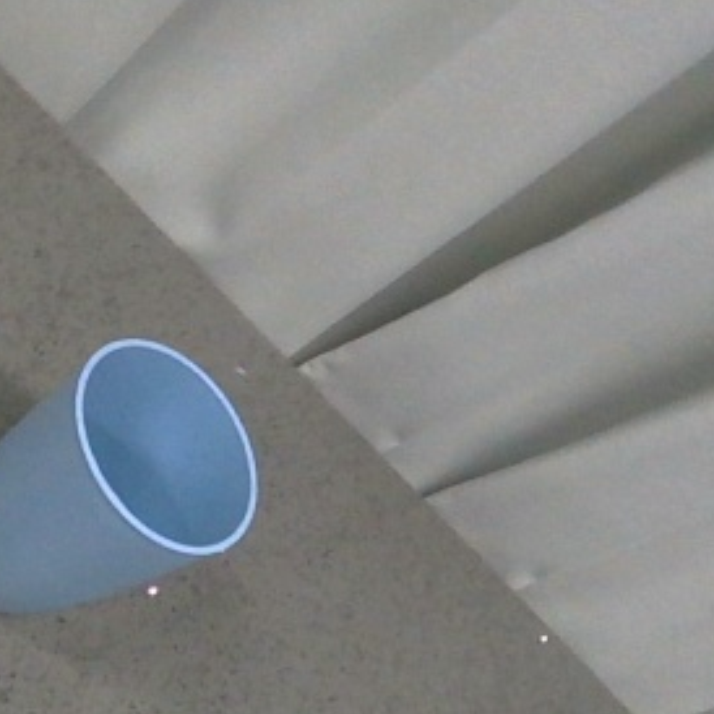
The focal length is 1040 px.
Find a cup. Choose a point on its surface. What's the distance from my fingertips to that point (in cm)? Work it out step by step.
Where the fingertips would meet: at (318, 609), depth ≈ 10.2 cm
Cup: at (128, 522), depth ≈ 31.2 cm
Forward = object depth - fingertip depth = 31.2 - 10.2 = 21.0 cm
Right of the fingertips ≈ -3.5 cm
Down from the fingertips ≈ 1.2 cm
Distance = √(forward² + right² + down²) = √(21.0² + (-3.5)² + 1.2²) = 21.3 cm
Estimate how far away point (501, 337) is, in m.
0.566
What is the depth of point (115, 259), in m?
0.543
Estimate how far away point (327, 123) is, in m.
0.524
